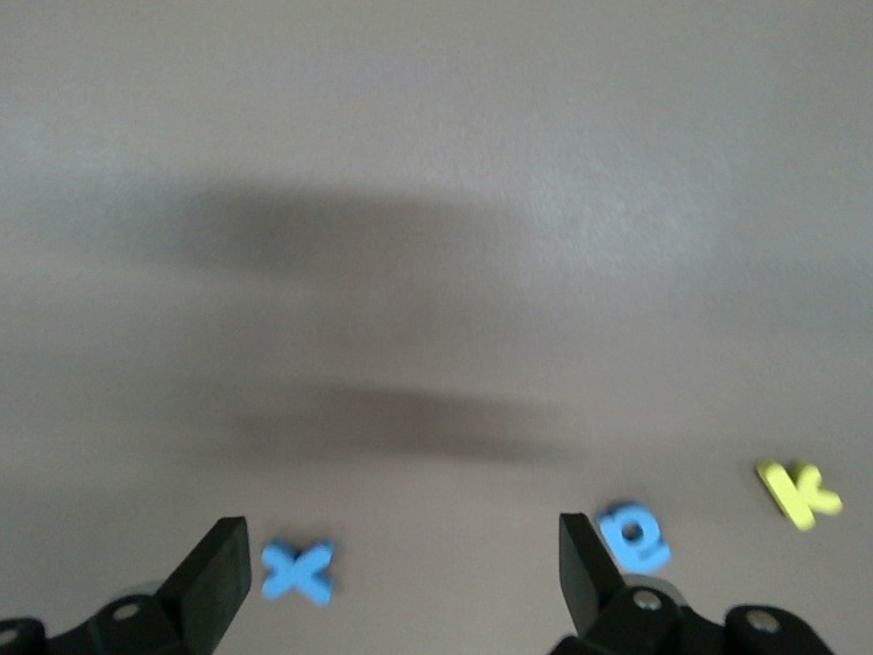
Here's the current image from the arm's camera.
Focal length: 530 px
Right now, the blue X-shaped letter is 106 mm from the gripper tips.
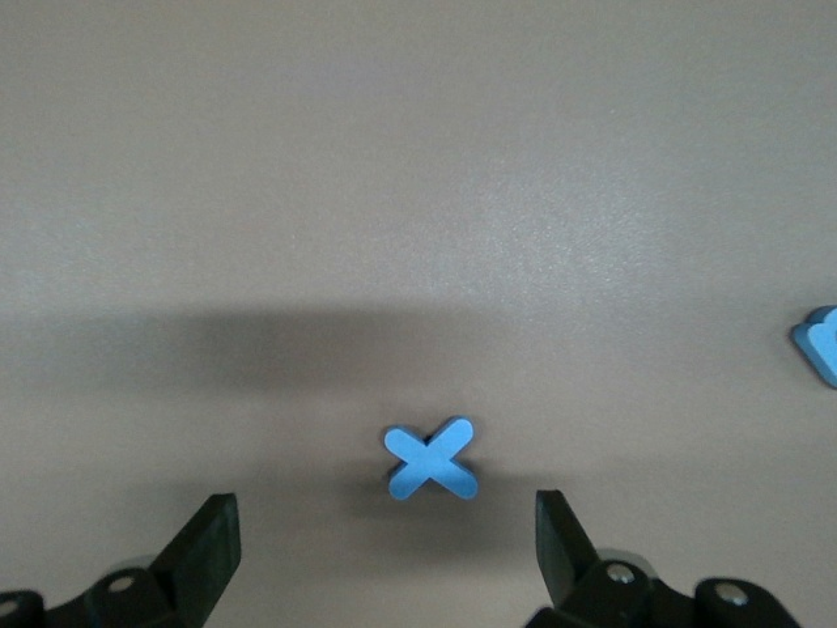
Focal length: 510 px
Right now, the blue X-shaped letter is 22 mm from the gripper tips.
